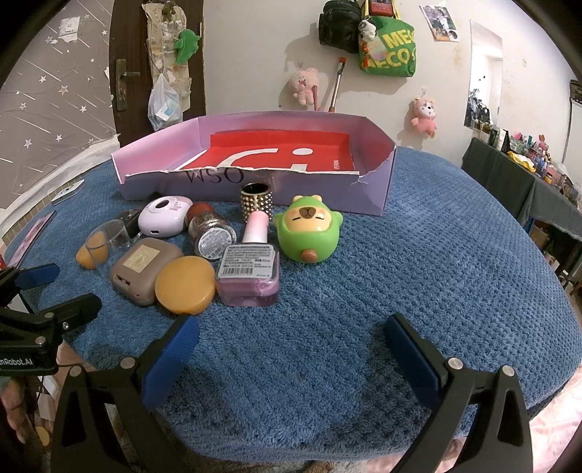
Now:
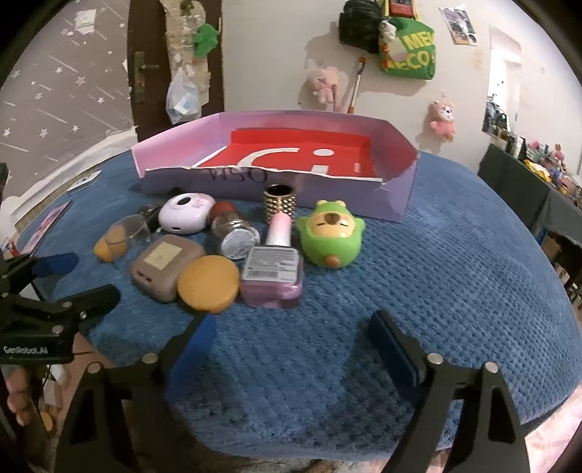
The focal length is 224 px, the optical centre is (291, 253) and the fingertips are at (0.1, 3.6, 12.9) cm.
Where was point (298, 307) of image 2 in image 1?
[276, 304]
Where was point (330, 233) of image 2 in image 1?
[306, 227]
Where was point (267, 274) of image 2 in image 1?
[243, 271]
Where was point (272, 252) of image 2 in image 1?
[247, 249]
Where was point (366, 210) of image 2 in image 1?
[345, 205]
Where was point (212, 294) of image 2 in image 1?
[190, 296]
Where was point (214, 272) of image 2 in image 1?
[190, 273]
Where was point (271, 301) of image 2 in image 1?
[248, 298]
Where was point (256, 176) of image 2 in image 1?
[233, 176]
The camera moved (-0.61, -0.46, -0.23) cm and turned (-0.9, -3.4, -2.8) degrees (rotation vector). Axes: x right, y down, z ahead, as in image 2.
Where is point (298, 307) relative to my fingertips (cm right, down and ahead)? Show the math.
Same point in image 1: (276, 304)
Lens distortion: small
Corrected for the turn = (276, 304) rotated by (0.9, 3.4, 2.8) degrees = (287, 300)
Shift in x = 287 - 298 = -11 px
Pixels from centre = 287 - 291 = -4 px
Depth = (focal length × move right - pixels from centre × move ahead) / shift = (224 × (-0.61) - (-4) × (-0.23)) / (-11) = (-136.64 - 0.92) / (-11) = -137.56 / (-11) = 12.5 cm
Right of the camera = (x - centre x) × depth / focal length = (298 - 291) × 12.5 / 224 = 0.4 cm
Down from the camera = (y - centre y) × depth / focal length = (307 - 253) × 12.5 / 224 = 3.0 cm
Offset = (right, down, depth) - fingertips = (0.4, 3.0, 12.5) - (0.1, 3.6, 12.9) = (0.3, -0.6, -0.4) cm
Between the fingers? yes
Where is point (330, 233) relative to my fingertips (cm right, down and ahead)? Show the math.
Same point in image 1: (306, 227)
Lens distortion: small
Corrected for the turn = (306, 227) rotated by (0.9, 3.4, 2.8) degrees = (321, 224)
Shift in x = 321 - 330 = -9 px, too small to triangulate
Depth ≈ 13.2 cm
Right of the camera = (x - centre x) × depth / focal length = (330 - 291) × 13.2 / 224 = 2.3 cm
Down from the camera = (y - centre y) × depth / focal length = (233 - 253) × 13.2 / 224 = -1.2 cm
Offset = (right, down, depth) - fingertips = (2.3, -1.2, 13.2) - (0.1, 3.6, 12.9) = (2.2, -4.8, 0.3) cm
Between the fingers? no
